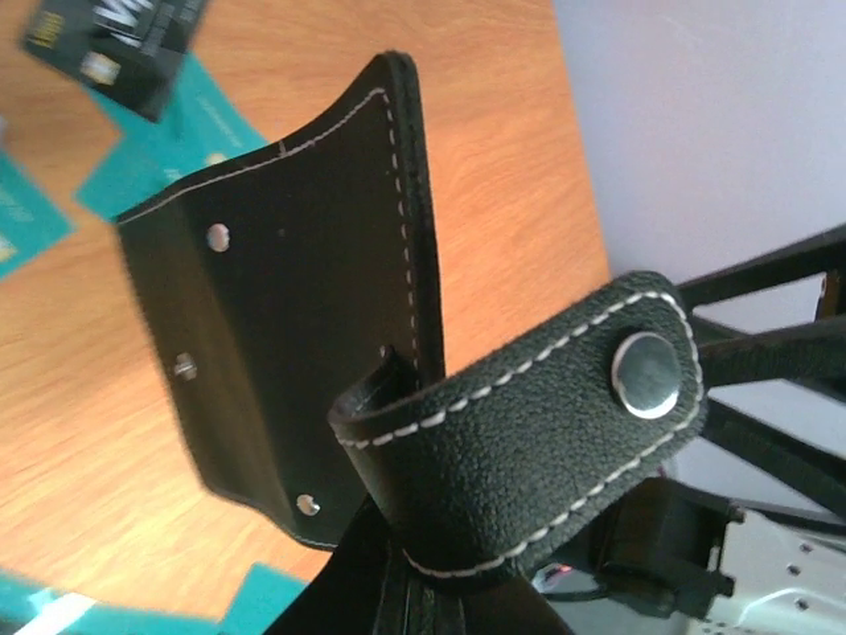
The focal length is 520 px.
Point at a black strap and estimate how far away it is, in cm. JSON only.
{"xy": [485, 468], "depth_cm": 5.4}
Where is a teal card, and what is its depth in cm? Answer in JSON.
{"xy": [33, 225], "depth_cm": 19.8}
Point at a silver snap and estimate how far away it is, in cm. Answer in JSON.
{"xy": [644, 367], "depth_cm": 5.8}
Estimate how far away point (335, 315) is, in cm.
10.8
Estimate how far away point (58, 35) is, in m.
0.205
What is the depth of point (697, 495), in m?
0.356
